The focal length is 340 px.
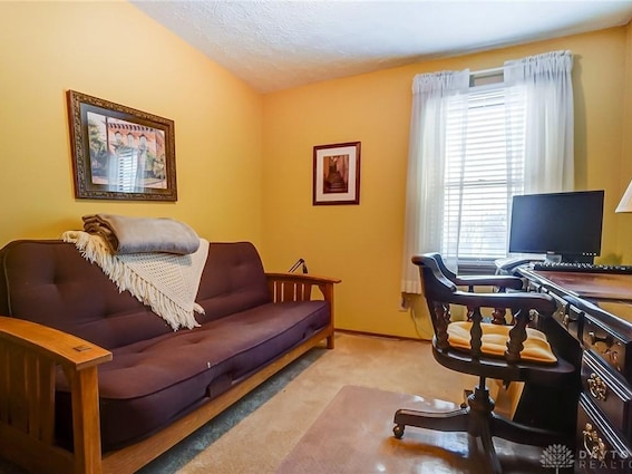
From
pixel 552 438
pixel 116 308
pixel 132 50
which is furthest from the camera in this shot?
pixel 132 50

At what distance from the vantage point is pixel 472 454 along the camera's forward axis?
1.51 m

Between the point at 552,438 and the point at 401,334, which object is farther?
the point at 401,334

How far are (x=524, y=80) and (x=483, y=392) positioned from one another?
2.18m

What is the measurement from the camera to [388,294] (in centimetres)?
305

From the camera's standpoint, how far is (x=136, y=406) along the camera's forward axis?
1128 mm

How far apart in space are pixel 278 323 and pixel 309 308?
1.45ft

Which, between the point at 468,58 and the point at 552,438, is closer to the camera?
the point at 552,438

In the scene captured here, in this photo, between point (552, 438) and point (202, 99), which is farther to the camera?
point (202, 99)

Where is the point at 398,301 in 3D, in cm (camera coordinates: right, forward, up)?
(71, 302, -56)

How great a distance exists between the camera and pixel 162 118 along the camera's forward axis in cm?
236

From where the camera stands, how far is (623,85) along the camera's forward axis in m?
2.36

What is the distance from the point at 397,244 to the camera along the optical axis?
3015mm

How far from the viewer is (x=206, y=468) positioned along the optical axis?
1386 millimetres

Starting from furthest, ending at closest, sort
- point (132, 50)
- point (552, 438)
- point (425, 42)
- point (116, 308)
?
point (425, 42) > point (132, 50) > point (116, 308) > point (552, 438)

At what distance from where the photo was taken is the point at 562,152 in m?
2.38

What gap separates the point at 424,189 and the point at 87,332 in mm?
2426

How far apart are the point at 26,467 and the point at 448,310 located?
1.70 meters

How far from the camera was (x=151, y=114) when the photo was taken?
229cm

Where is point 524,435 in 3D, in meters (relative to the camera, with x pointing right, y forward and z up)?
(0.86, 1.45, -0.82)

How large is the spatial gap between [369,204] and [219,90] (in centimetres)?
163

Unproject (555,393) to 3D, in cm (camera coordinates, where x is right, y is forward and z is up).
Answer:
(107, 157, -70)

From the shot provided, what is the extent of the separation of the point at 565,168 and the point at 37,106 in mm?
3183
